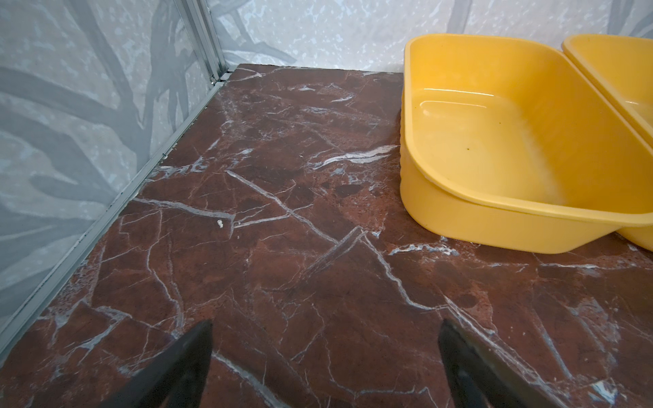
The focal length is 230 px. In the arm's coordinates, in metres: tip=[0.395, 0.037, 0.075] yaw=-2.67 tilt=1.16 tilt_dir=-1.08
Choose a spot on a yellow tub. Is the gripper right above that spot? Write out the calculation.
Yellow tub: at (495, 141)
Where the gripper would land: (326, 360)
Offset right in the image ≈ 0.189 m
Offset up in the image ≈ 0.189 m
Image right, in the arm's axes = (cos(yaw), sin(yaw)) = (cos(-2.67), sin(-2.67)) = (-0.891, -0.454)
Image up, in the arm's axes = (-sin(yaw), cos(yaw)) = (0.454, -0.891)
Move = offset right × image right + offset up × image up = 0.189 × (-0.891, -0.454) + 0.189 × (0.454, -0.891) = (-0.083, -0.254) m
New position = tip + move = (0.395, 0.037) + (-0.083, -0.254) = (0.312, -0.217) m
Length of the move = √((-0.083)² + (-0.254)²) = 0.267 m
Lined up (within 0.02 m)? 0.267 ≥ 0.02, so no
